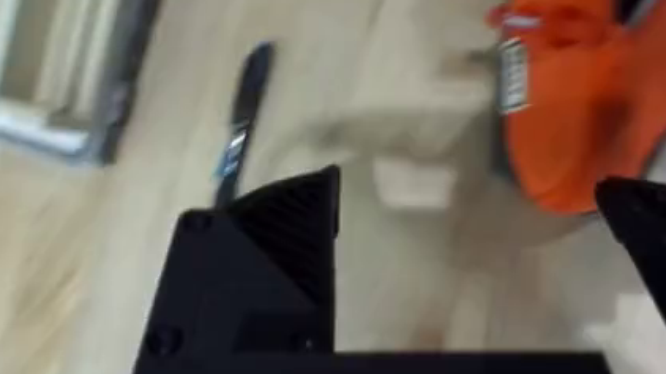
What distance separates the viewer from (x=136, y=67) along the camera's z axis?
1.199ft

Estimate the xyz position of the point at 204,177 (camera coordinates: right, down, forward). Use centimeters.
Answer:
(-8.1, -0.6, 36.2)

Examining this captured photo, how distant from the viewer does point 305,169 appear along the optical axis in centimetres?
34.9

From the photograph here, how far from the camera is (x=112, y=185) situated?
0.375 meters

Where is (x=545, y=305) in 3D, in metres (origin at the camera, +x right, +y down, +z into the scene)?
(0.117, 0.065, 0.321)

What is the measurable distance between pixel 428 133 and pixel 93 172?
0.217 meters

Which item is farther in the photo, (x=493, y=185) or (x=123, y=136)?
(x=123, y=136)

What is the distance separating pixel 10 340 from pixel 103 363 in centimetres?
7.0

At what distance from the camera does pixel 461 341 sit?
330 millimetres

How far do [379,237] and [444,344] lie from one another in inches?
2.77

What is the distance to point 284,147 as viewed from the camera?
13.85 inches

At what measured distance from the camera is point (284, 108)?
352 mm

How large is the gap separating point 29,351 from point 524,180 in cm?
33.1

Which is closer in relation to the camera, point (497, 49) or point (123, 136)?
point (497, 49)

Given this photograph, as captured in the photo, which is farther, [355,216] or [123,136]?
[123,136]

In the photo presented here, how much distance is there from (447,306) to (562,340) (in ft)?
0.210

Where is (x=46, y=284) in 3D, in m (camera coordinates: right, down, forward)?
(-0.188, 0.064, 0.384)

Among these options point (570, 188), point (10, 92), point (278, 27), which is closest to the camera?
point (570, 188)

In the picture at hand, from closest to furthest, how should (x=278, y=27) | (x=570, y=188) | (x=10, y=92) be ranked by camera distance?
(x=570, y=188) → (x=10, y=92) → (x=278, y=27)

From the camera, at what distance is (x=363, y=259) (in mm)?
341

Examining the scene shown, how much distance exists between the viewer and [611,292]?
12.37 inches

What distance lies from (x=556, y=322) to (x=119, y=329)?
265 millimetres

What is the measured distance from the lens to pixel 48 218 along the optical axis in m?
0.384
